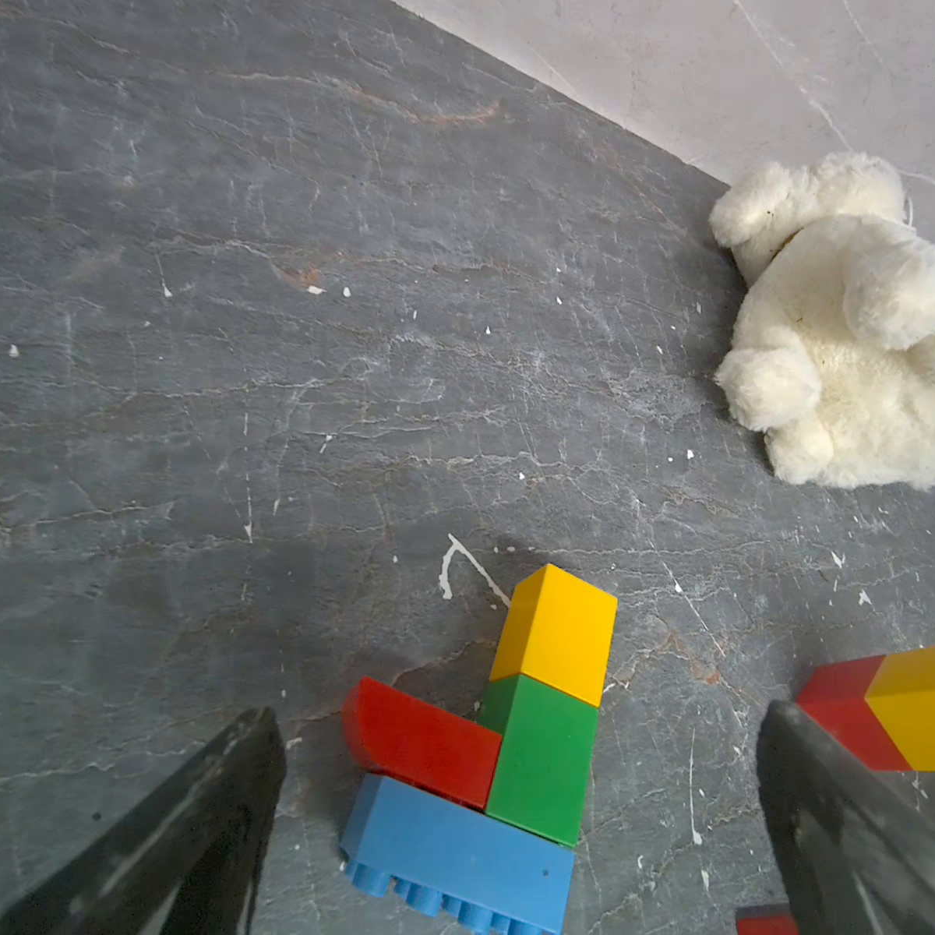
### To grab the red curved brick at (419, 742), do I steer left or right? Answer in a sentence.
From the hand's current position, the red curved brick at (419, 742) is to the left.

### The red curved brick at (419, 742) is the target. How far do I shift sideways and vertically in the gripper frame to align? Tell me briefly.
It's 3cm left and 5cm down in the gripper's frame.

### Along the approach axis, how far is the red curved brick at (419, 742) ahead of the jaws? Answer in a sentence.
Along the tool axis, the red curved brick at (419, 742) sits beyond the tool tip by 4cm.

